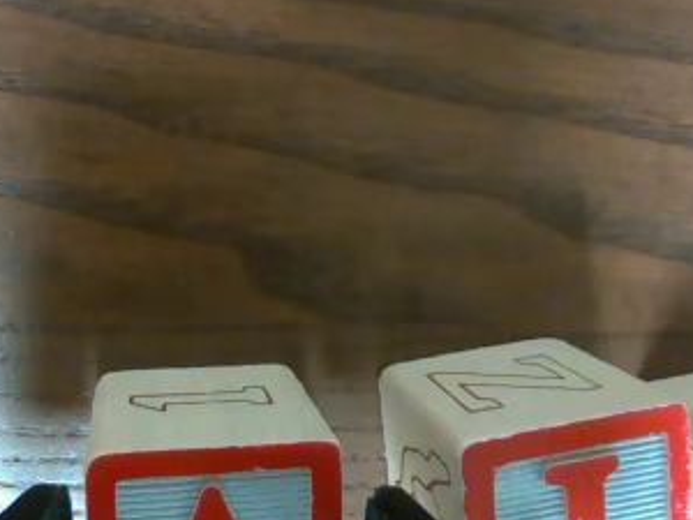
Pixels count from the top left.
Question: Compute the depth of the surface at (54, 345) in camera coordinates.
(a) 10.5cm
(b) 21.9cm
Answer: a

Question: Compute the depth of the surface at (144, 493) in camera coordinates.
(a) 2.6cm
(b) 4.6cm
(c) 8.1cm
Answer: c

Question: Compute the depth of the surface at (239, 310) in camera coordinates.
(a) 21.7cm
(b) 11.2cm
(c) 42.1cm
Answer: b

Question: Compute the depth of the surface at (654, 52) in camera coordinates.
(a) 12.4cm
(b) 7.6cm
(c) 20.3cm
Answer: a

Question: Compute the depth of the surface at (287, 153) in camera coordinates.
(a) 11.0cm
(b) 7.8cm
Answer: a

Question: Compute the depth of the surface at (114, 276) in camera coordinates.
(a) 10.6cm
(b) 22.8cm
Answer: a

